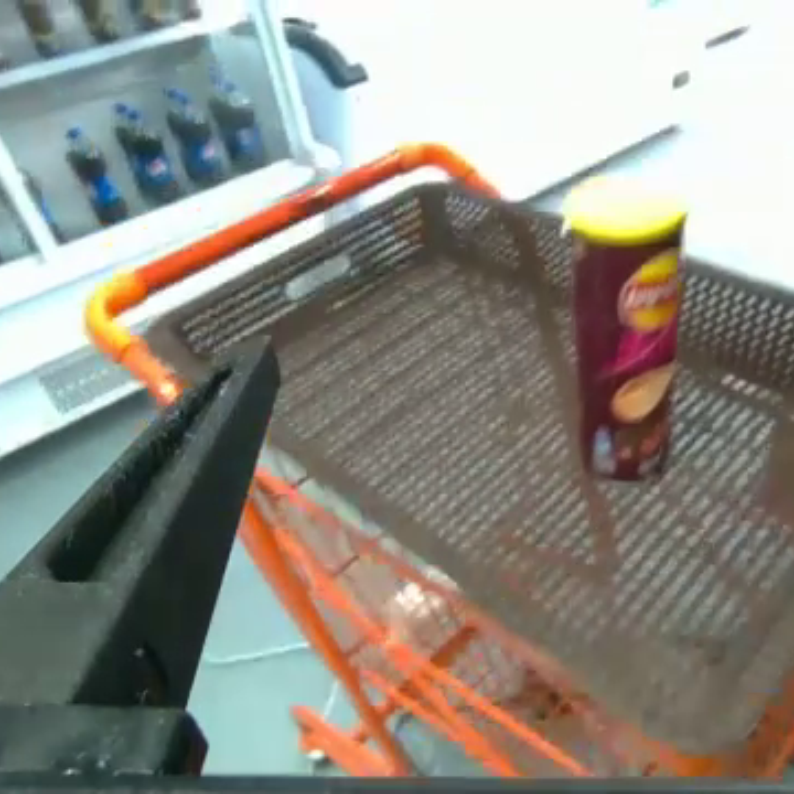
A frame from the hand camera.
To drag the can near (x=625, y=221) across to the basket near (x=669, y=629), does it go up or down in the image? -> Down
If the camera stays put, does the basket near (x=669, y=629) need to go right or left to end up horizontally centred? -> Left
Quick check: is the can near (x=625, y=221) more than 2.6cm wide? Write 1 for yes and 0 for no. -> 1
